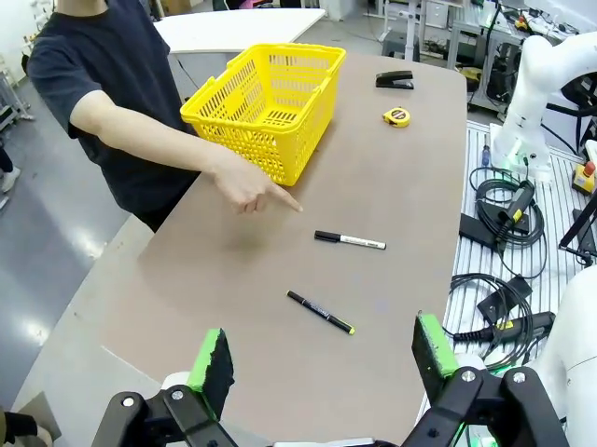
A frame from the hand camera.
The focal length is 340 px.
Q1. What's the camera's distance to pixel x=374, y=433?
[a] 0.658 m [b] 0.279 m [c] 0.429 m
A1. c

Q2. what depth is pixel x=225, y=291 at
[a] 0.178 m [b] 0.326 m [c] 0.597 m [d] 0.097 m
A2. c

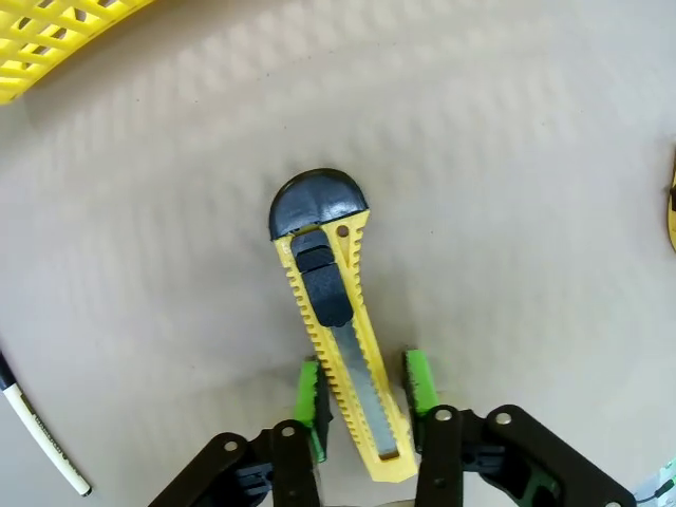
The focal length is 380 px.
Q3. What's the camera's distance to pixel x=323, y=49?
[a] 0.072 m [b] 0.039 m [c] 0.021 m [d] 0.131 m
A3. d

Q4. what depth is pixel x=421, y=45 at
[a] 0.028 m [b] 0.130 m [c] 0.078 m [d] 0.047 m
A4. b

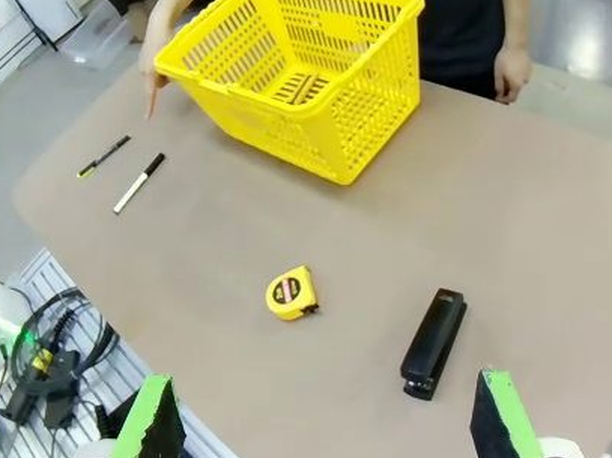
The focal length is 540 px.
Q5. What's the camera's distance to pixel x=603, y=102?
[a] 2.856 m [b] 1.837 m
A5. b

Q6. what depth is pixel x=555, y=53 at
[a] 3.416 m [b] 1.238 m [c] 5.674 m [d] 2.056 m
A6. d

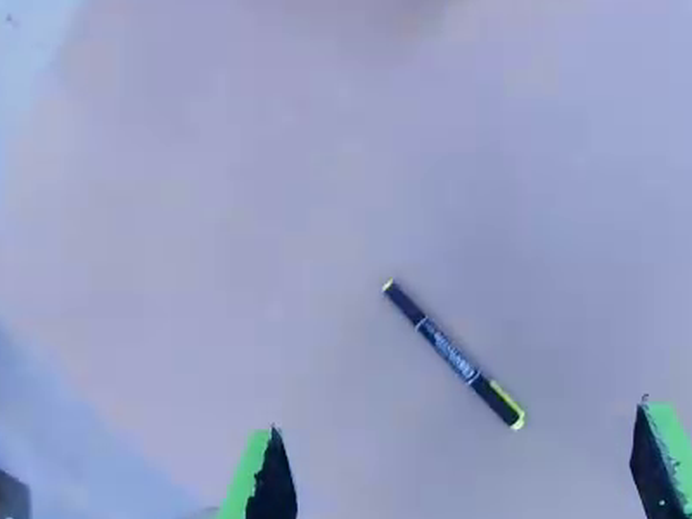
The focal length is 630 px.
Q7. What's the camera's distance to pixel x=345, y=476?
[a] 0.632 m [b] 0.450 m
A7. b

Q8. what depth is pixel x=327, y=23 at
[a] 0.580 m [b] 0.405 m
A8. b

